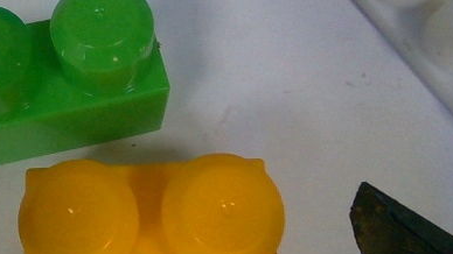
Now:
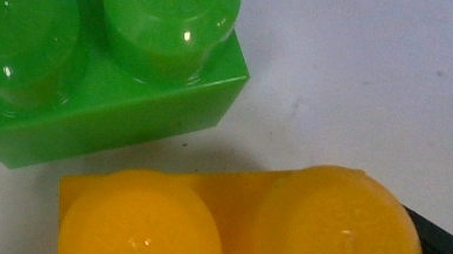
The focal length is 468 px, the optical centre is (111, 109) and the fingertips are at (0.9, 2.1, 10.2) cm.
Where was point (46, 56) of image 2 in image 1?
[6, 75]
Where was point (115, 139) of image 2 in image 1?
[73, 140]
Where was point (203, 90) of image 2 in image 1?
[136, 98]
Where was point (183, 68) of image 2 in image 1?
[116, 82]
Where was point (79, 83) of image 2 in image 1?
[37, 94]
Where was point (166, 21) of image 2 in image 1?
[95, 47]
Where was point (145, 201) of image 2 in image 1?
[79, 181]
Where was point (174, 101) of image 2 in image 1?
[114, 108]
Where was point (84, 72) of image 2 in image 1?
[39, 86]
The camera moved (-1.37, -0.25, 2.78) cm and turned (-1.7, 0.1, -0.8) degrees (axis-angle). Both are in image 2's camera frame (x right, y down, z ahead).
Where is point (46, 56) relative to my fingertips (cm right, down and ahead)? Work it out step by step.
Match in image 1: (6, 75)
Lens distortion: small
With the camera's turn undone = (6, 75) rotated by (1.7, -0.1, 0.8) degrees = (5, 60)
Disparity in x = 5 - 46 = -41 px
Pixels from centre = 5 - 111 = -106 px
Depth = (focal length * move right - pixels from centre * move ahead) / disparity = (468 * (-1.37) - (-106) * 2.78) / (-41) = (-641.16 - (-294.68)) / (-41) = -346.48 / (-41) = 8.5 cm
Right of the camera = (x - centre x) * depth / focal length = (46 - 111) * 8.5 / 468 = -1.2 cm
Down from the camera = (y - centre y) * depth / focal length = (56 - 109) * 8.5 / 468 = -1.0 cm
From the fingertips = (right, down, depth) - fingertips = (-1.2, -1.0, 8.5) - (0.9, 2.1, 10.2) = (-2.1, -3.1, -1.7) cm
Between the fingers? no
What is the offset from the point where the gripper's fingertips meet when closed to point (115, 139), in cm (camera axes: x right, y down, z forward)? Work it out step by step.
Match in image 1: (73, 140)
Lens distortion: small
With the camera's turn undone = (73, 140) rotated by (1.7, -0.1, 0.8) degrees = (72, 126)
Disparity in x = 72 - 115 = -43 px
Pixels from centre = 72 - 111 = -39 px
Depth = (focal length * move right - pixels from centre * move ahead) / disparity = (468 * (-1.37) - (-39) * 2.78) / (-43) = (-641.16 - (-108.42)) / (-43) = -532.74 / (-43) = 12.4 cm
Right of the camera = (x - centre x) * depth / focal length = (115 - 111) * 12.4 / 468 = 0.1 cm
Down from the camera = (y - centre y) * depth / focal length = (139 - 109) * 12.4 / 468 = 0.8 cm
From the fingertips = (right, down, depth) - fingertips = (0.1, 0.8, 12.4) - (0.9, 2.1, 10.2) = (-0.8, -1.3, 2.2) cm
Between the fingers? no
